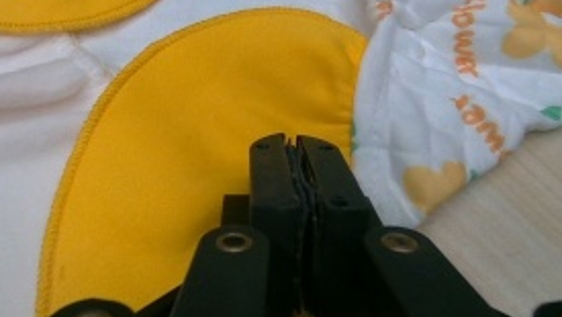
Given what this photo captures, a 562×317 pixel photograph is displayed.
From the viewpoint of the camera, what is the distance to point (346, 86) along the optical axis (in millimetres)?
106

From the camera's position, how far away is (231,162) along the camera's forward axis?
0.098 meters

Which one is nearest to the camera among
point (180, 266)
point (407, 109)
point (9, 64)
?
point (180, 266)

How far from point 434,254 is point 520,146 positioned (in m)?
0.079

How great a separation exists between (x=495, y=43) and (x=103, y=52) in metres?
0.122

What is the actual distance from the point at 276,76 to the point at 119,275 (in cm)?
5.7

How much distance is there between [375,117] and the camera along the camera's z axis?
103 millimetres

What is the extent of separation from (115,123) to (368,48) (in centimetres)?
6.5

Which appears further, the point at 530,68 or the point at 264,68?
the point at 530,68

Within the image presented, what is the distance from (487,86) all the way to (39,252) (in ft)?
0.426

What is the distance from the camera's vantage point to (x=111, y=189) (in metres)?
0.091

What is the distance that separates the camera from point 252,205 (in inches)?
2.88

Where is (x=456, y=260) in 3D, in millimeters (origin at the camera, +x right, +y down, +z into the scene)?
(43, 25, 114)

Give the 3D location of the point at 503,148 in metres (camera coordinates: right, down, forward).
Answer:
(0.061, -0.003, 0.126)

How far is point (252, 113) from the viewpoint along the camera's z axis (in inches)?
4.08

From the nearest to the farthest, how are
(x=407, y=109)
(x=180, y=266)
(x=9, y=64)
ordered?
(x=180, y=266) → (x=407, y=109) → (x=9, y=64)

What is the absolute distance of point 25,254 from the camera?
10.1 cm

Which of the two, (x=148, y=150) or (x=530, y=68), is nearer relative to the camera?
(x=148, y=150)

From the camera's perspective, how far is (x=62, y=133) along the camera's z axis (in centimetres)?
10.5

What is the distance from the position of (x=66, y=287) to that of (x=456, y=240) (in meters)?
0.092

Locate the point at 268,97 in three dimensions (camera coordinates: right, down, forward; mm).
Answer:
(-3, -15, 105)

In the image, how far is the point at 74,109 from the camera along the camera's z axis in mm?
111

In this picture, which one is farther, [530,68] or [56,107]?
[530,68]
